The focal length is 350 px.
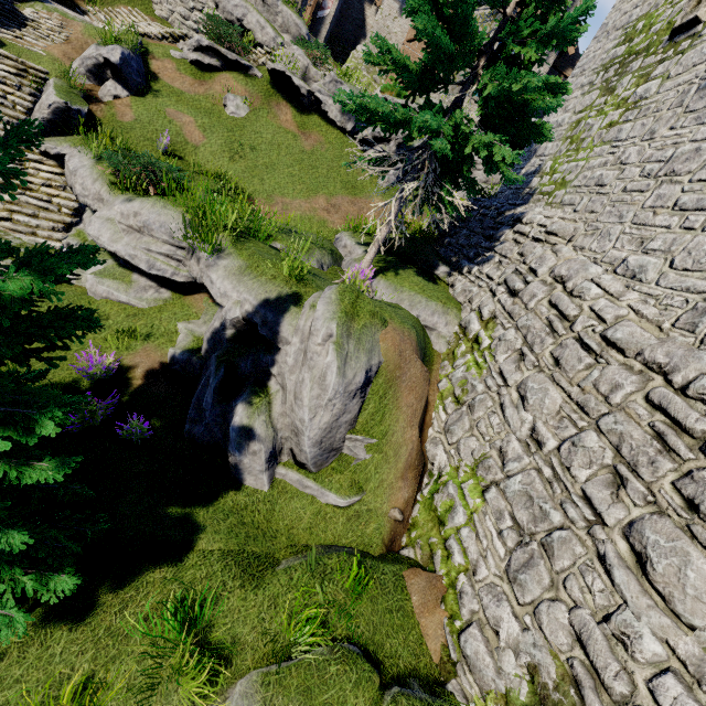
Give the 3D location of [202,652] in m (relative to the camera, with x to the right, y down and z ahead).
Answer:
(-1.72, 3.42, 4.03)

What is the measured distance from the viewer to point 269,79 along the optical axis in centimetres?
1661

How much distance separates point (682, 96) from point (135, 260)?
11.2 m

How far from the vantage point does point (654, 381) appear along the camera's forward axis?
443cm

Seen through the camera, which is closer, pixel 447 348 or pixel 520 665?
pixel 520 665

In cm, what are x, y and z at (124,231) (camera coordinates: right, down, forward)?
(-512, -273, 790)

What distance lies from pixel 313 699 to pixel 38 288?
4.90 meters

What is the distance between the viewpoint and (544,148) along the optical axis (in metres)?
11.2

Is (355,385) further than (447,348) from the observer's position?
No

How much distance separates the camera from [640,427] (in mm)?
4273

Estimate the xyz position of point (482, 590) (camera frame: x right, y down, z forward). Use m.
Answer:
(1.74, 3.20, 4.75)

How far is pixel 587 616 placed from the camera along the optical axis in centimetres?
374

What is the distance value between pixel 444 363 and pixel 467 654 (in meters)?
5.32

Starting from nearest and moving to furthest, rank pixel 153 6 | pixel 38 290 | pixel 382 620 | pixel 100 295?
pixel 38 290 → pixel 382 620 → pixel 100 295 → pixel 153 6

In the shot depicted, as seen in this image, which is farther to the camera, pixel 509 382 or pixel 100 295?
pixel 100 295

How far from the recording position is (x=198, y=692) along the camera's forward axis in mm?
3707

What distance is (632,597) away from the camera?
354 centimetres

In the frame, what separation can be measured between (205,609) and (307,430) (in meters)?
2.50

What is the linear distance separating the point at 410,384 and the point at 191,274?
16.8ft

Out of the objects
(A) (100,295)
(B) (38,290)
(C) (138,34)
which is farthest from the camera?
(C) (138,34)

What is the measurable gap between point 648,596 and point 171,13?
2967 centimetres

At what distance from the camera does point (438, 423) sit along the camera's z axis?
734 cm

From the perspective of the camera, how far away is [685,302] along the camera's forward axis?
4754mm
